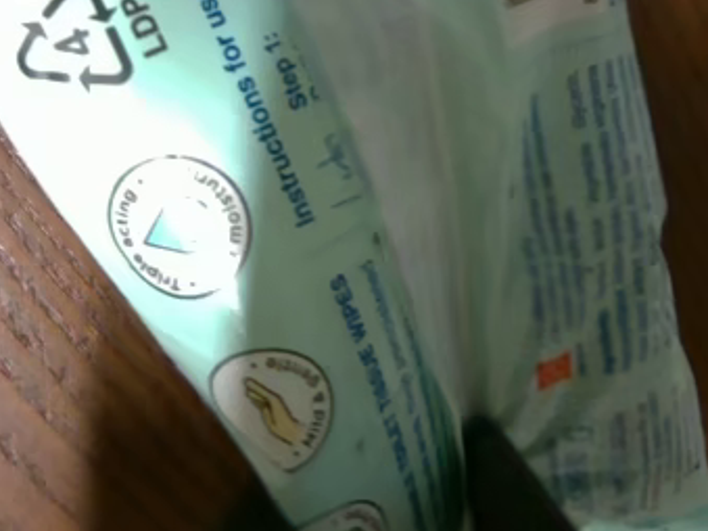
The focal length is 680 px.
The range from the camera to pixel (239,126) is 69mm.
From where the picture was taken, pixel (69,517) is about 95mm away.
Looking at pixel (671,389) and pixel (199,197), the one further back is pixel (671,389).
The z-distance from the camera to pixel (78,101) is 70mm.
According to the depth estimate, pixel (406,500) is 81mm from the camera.
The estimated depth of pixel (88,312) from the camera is 92mm.
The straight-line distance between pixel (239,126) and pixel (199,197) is 9mm.
